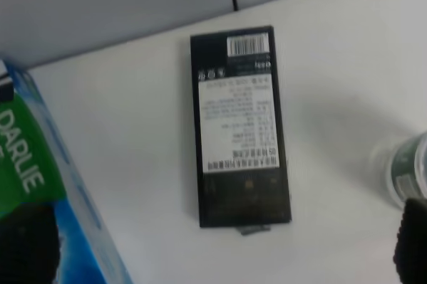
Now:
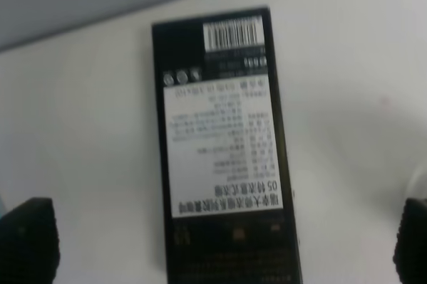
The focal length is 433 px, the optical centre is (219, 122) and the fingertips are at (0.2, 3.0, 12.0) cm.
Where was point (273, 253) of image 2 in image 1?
[272, 197]
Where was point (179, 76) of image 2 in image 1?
[209, 74]
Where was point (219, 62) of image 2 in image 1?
[237, 64]
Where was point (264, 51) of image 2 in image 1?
[268, 57]
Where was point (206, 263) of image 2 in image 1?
[226, 204]
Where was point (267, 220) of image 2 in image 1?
[268, 175]
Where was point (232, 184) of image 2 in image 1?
[245, 150]
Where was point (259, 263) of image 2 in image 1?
[262, 204]
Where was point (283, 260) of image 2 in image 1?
[278, 202]
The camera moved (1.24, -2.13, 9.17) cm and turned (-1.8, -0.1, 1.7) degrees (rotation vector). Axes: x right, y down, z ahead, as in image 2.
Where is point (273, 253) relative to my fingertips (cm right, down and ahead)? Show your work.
Same point in image 1: (272, 197)
Lens distortion: small
With the camera's turn undone = (272, 197) rotated by (1.8, 0.1, -1.7) degrees = (274, 181)
Parallax in y = 181 - 253 = -72 px
Pixels from centre = 181 - 122 = 59 px
Depth = (focal length · move down - pixels from centre · move ahead) / parallax = (433 · (-2.13) - 59 · 9.17) / (-72) = (-922.29 - 541.03) / (-72) = -1463.32 / (-72) = 20.3 cm
Right of the camera = (x - centre x) · depth / focal length = (273 - 219) · 20.3 / 433 = 2.5 cm
Down from the camera = (y - centre y) · depth / focal length = (253 - 122) · 20.3 / 433 = 6.1 cm
Offset = (right, down, depth) - fingertips = (2.5, 6.1, 20.3) - (0.2, 3.0, 12.0) = (2.3, 3.1, 8.3) cm
Would the fingertips close on that exact spot? no
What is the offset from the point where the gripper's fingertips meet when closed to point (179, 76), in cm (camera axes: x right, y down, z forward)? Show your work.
Same point in image 1: (209, 74)
Lens distortion: small
With the camera's turn undone = (209, 74) rotated by (1.8, 0.1, -1.7) degrees = (208, 60)
Parallax in x = 208 - 179 = 29 px
Pixels from centre = 208 - 219 = -11 px
Depth = (focal length · move right - pixels from centre · move ahead) / parallax = (433 · 1.24 - (-11) · 9.17) / 29 = (536.92 - (-100.87)) / 29 = 637.79 / 29 = 22.0 cm
Right of the camera = (x - centre x) · depth / focal length = (179 - 219) · 22.0 / 433 = -2.0 cm
Down from the camera = (y - centre y) · depth / focal length = (76 - 122) · 22.0 / 433 = -2.3 cm
Offset = (right, down, depth) - fingertips = (-2.0, -2.3, 22.0) - (0.2, 3.0, 12.0) = (-2.2, -5.3, 10.0) cm
Would the fingertips close on that exact spot? no
